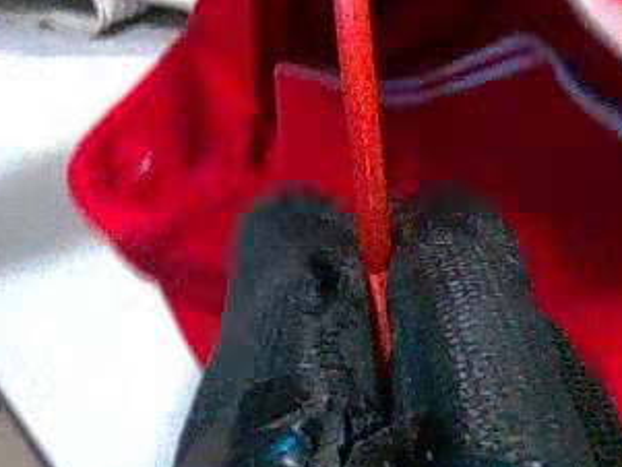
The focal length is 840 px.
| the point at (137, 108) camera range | 219 mm |
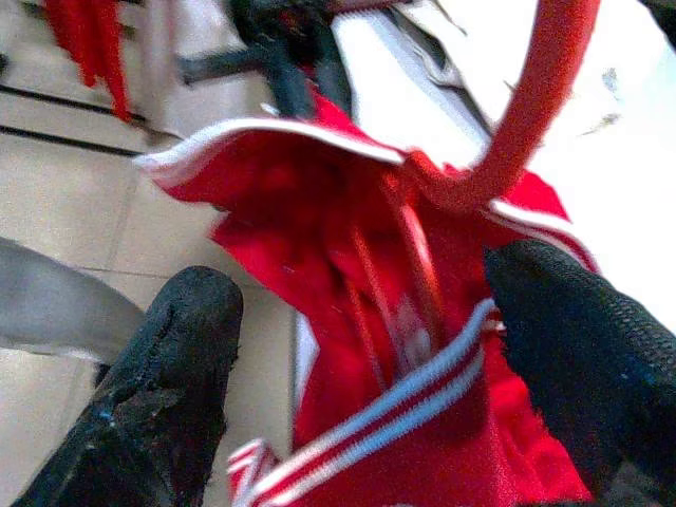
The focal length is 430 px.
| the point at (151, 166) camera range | 125 mm |
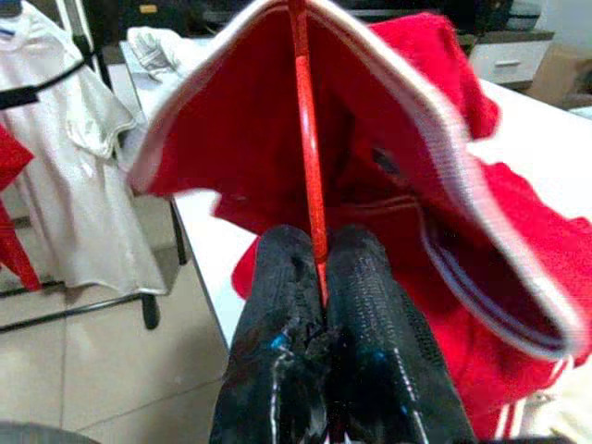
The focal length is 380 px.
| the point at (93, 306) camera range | 1070 mm |
